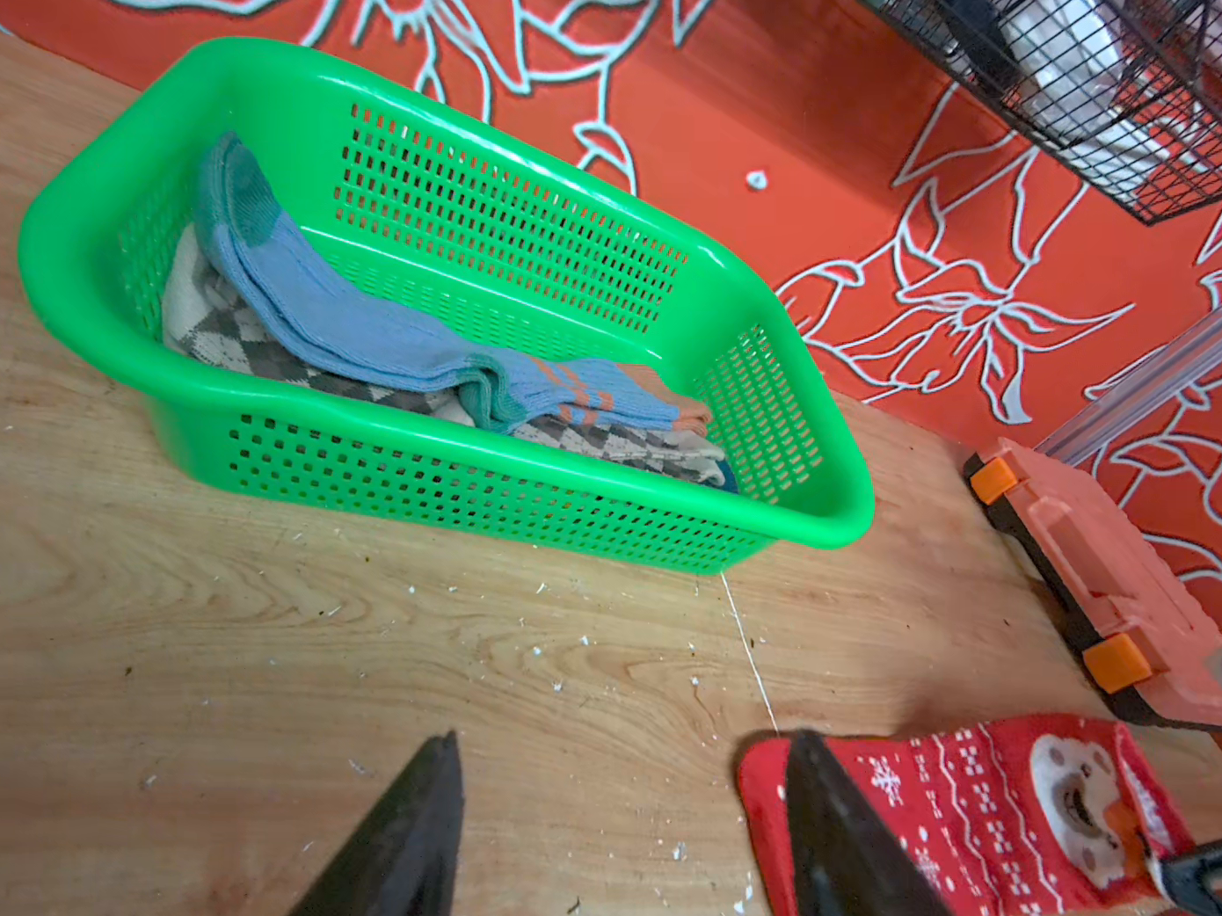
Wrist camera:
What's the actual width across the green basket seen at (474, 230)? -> about 33.7 centimetres
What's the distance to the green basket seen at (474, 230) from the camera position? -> about 40.5 centimetres
